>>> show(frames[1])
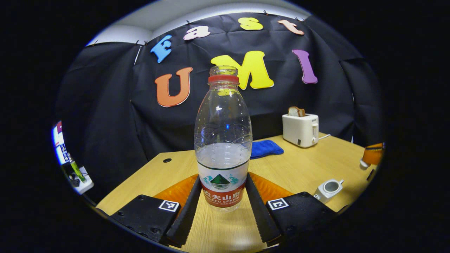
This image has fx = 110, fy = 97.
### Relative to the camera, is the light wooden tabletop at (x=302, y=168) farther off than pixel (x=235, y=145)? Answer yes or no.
yes

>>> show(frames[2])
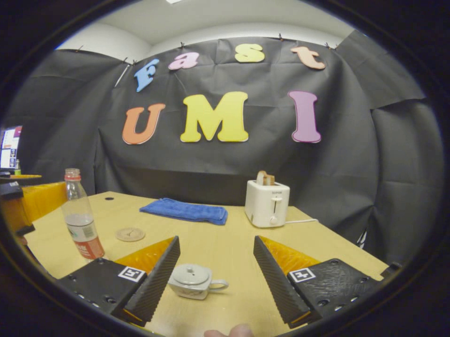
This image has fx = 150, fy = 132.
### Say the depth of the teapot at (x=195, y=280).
approx. 5.6 inches

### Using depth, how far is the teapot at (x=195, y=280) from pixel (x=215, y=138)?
approx. 28.7 inches

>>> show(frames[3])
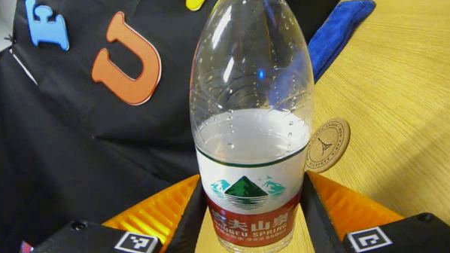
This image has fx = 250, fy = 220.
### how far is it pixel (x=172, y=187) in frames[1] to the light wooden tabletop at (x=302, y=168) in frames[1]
approx. 14.5 inches

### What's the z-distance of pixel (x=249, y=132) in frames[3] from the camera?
approx. 3.7 inches

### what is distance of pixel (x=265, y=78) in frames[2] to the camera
approx. 29.2 inches

